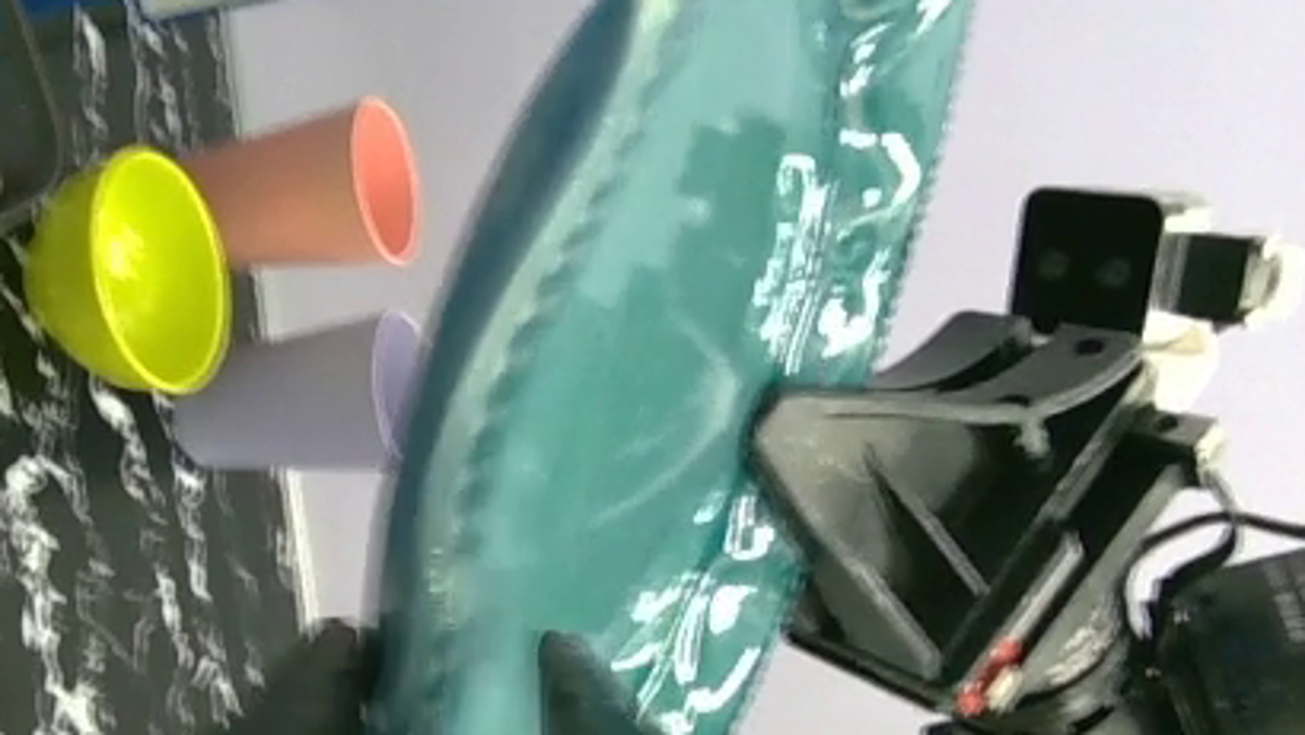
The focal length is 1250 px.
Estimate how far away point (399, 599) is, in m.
0.132
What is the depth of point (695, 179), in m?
0.194
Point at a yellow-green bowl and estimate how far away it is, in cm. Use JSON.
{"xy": [160, 335], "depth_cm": 60.4}
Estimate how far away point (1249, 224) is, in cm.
71.0
